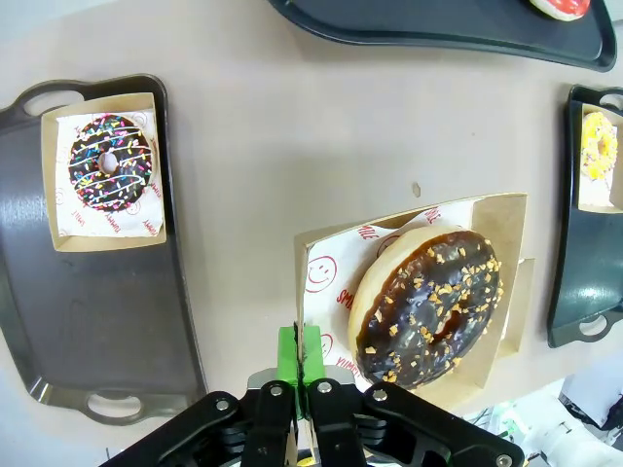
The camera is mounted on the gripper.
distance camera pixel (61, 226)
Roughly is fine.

It's 0.30 meters away.

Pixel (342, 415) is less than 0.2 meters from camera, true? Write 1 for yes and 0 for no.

1

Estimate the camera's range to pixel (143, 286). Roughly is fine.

I'd estimate 0.36 meters.

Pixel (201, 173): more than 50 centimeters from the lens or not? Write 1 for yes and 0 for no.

0

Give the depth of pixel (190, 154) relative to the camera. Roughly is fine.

Looks like 0.33 meters.

